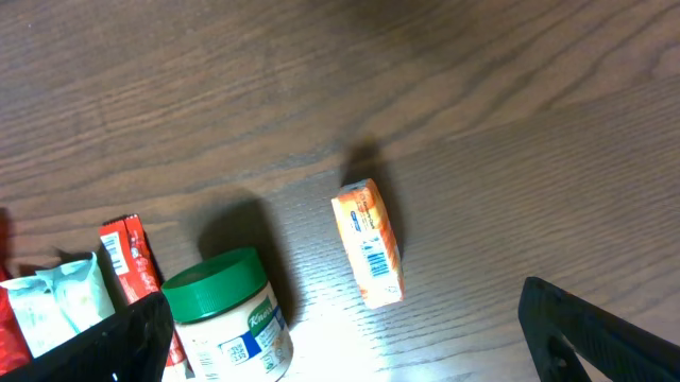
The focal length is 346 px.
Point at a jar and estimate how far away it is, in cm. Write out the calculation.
Location: (228, 319)
Edges: (183, 344), (278, 305)
Apparent size = √((278 - 183)² + (344 - 305)²) = 103 px
Actual size ≈ 6.3 cm
Distance = focal length × actual size / apparent size = 346 × 6.3 / 103 = 21.2 cm
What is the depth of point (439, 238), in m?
0.26
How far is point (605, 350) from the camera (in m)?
0.07
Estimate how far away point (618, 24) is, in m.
0.23
